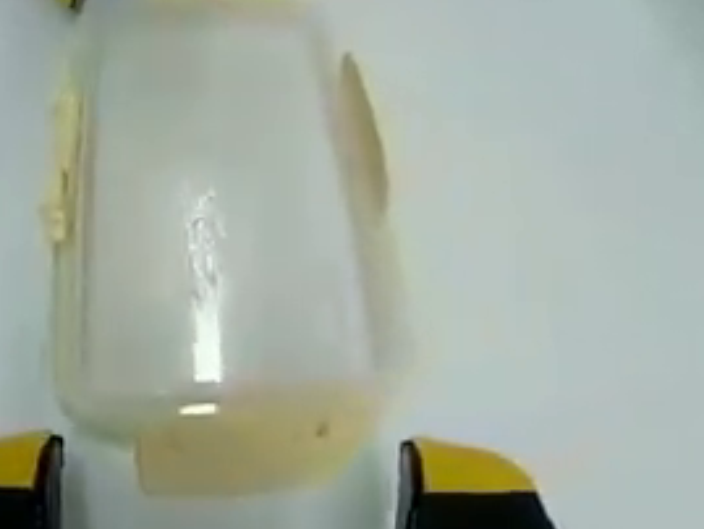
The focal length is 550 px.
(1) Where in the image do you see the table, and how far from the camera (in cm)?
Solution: column 637, row 239, 23.1 centimeters
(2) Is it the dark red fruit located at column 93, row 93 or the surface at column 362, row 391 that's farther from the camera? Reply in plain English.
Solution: I can't spot any dark red fruit.
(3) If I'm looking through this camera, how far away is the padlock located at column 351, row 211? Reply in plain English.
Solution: I don't see any padlock in this image.
